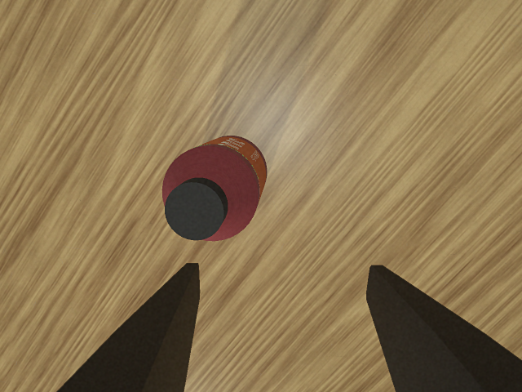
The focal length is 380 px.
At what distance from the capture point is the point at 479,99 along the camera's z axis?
27.8 cm

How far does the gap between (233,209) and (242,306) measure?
0.155 m

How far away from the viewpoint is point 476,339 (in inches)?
2.87

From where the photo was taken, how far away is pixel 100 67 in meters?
0.295

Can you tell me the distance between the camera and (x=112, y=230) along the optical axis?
0.325m

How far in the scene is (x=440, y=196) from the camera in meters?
0.297

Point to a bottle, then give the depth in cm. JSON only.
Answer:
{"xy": [215, 188], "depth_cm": 18.7}

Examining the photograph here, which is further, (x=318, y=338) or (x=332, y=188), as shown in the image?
(x=318, y=338)

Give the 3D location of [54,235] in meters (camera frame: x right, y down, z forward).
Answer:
(-0.182, 0.034, 0.331)

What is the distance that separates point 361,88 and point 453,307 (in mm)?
197

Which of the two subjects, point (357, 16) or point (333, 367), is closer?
point (357, 16)

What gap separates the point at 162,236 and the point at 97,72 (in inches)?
5.57

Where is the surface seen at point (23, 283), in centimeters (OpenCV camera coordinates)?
(-21.7, 7.9, 34.4)

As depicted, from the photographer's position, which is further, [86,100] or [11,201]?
[11,201]

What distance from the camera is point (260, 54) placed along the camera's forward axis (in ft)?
0.929

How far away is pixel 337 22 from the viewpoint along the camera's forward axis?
274 millimetres

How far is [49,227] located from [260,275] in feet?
0.621

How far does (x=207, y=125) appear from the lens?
0.979 ft
